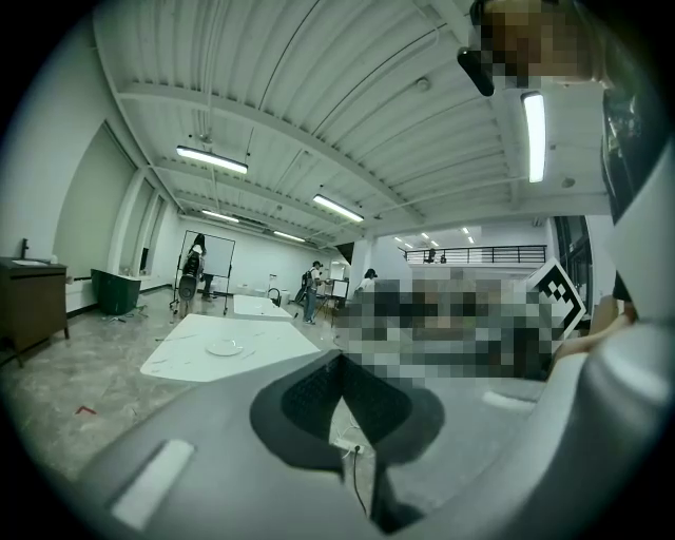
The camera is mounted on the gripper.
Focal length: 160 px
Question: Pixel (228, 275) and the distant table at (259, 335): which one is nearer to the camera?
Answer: distant table at (259, 335)

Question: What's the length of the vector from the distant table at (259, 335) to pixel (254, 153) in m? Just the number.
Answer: 2.7

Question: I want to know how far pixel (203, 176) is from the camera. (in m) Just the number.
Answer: 2.3

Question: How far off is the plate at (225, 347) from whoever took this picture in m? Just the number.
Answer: 0.6

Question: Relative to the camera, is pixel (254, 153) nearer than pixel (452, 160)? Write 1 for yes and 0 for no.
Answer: 0

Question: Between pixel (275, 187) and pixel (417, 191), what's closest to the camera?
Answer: pixel (417, 191)

